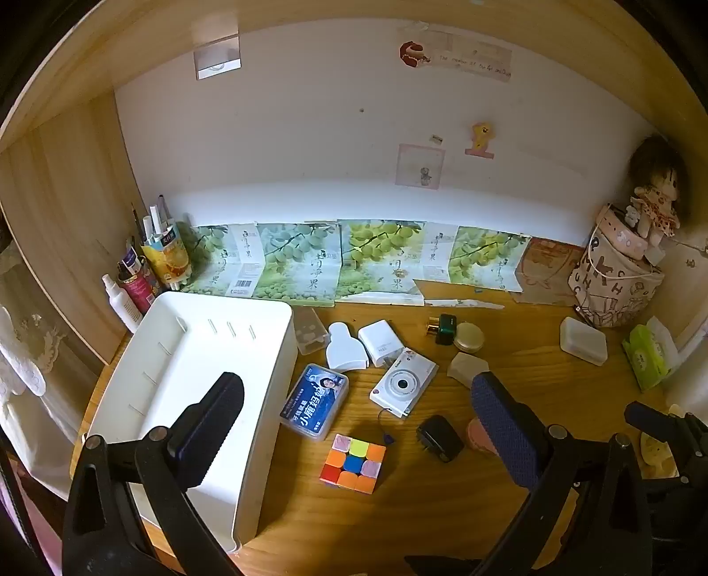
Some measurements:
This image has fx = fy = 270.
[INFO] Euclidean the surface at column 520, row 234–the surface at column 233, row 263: 57.6 cm
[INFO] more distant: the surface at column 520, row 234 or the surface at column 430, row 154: the surface at column 520, row 234
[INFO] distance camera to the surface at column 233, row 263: 53.3 cm
